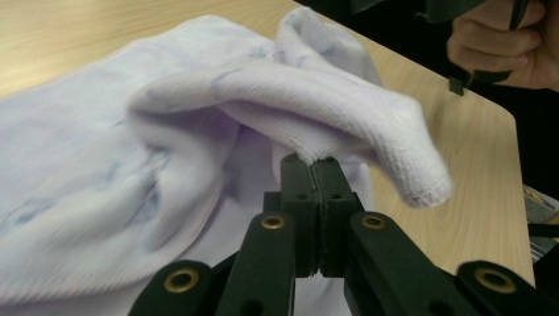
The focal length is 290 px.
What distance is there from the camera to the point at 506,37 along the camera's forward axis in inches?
7.37

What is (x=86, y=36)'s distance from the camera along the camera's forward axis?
26.1cm

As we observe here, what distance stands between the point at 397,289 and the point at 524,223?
0.893 feet

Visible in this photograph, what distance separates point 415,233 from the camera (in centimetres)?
20.6

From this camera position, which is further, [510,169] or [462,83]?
[462,83]

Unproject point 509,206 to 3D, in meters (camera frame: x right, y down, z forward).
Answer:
(0.206, 0.043, 0.254)

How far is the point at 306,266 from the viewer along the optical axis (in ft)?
0.267

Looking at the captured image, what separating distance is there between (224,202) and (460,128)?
0.953ft

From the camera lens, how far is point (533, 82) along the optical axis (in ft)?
0.704

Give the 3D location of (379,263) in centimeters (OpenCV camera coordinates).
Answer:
(2.0, 2.1, 5.7)

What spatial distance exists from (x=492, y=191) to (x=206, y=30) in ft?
1.103

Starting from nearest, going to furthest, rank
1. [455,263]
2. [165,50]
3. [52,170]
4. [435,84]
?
1. [52,170]
2. [455,263]
3. [165,50]
4. [435,84]

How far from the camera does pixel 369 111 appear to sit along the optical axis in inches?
3.86

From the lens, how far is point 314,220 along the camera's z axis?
0.262 feet

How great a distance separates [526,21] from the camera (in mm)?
179

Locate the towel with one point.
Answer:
(198, 144)

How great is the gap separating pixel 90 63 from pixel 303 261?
25.2 cm

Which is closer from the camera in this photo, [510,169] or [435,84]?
[510,169]
